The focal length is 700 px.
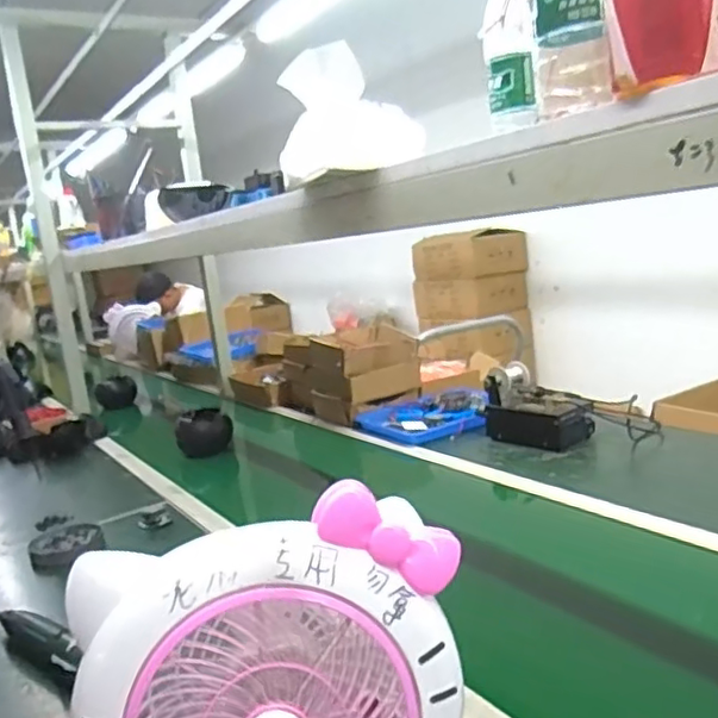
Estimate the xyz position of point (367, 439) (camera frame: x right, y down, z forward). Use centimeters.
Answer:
(1.9, 18.7, 162.3)

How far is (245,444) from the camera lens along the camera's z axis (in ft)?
7.739

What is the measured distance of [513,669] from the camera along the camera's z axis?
949 millimetres

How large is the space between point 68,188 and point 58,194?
0.185 feet

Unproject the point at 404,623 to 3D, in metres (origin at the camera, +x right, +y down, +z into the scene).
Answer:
(0.030, 0.176, 0.468)

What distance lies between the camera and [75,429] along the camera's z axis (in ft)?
6.189

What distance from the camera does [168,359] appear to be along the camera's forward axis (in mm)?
2687

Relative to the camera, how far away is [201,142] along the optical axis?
2274 millimetres

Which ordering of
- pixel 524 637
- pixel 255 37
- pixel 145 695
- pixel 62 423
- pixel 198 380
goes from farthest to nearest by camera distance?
1. pixel 198 380
2. pixel 255 37
3. pixel 62 423
4. pixel 524 637
5. pixel 145 695

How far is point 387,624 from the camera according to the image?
465 mm

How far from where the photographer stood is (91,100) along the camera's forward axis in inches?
88.11

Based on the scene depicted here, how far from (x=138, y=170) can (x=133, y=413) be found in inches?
41.63

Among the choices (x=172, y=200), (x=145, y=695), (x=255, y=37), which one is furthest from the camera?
(x=255, y=37)

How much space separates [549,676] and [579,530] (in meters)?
0.457

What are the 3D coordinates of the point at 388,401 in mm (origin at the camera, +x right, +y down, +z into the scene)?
(73, 104, 1709)

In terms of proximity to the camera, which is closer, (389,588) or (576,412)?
(389,588)

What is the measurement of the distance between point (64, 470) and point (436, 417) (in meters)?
0.962

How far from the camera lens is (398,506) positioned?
0.495m

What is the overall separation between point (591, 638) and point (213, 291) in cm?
159.0

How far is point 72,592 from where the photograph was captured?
1.541 ft

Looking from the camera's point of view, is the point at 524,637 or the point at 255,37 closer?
the point at 524,637

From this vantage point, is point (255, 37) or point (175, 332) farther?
point (175, 332)

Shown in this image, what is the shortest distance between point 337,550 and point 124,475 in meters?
1.158
